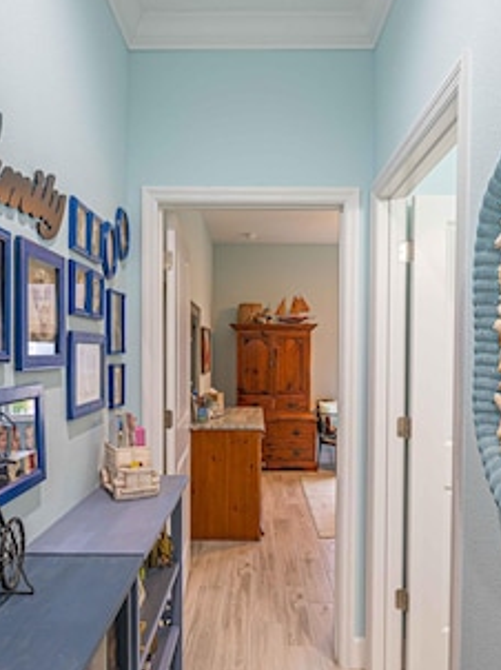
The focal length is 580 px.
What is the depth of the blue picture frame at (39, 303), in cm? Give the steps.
Opposite edges: (28, 239), (27, 371)
Actual size ≈ 33.3 cm
Size in the image = √((28 - 27)² + (371 - 239)²) = 132 px
Distance = focal length · actual size / size in the image = 580 · 33.3 / 132 = 146.3 cm
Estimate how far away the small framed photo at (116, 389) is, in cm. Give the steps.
Opposite edges: (116, 363), (116, 409)
Actual size ≈ 17.6 cm
Size in the image = 409 - 363 = 46 px
Distance = focal length · actual size / size in the image = 580 · 17.6 / 46 = 221.9 cm
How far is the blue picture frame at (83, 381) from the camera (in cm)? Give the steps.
Opposite edges: (81, 331), (81, 417)
Actual size ≈ 27.0 cm
Size in the image = 417 - 331 = 86 px
Distance = focal length · actual size / size in the image = 580 · 27.0 / 86 = 182.1 cm
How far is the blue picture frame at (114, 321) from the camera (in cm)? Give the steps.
Opposite edges: (115, 289), (115, 355)
Actual size ≈ 25.3 cm
Size in the image = 355 - 289 = 66 px
Distance = focal length · actual size / size in the image = 580 · 25.3 / 66 = 222.3 cm
